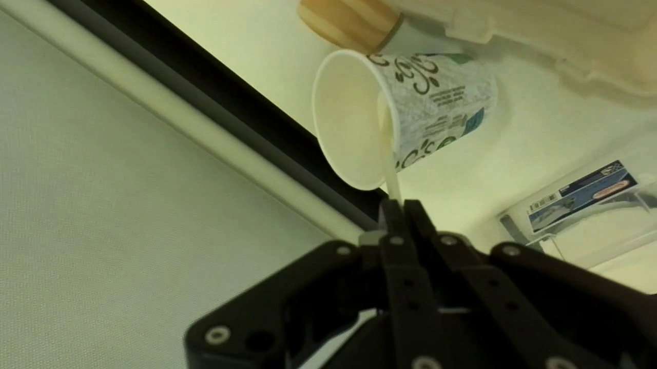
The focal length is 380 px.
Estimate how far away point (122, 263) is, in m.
0.259
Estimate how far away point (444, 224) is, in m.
0.409
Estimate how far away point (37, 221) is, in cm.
24.3
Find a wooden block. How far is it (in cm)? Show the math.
Pixel: (349, 22)
Edges: (308, 27), (394, 27)
Span in the image = 394 − 308 = 86 px
Actual span ≈ 6.6 cm
Depth = focal length × actual span / span in the image = 380 × 6.6 / 86 = 29.2 cm
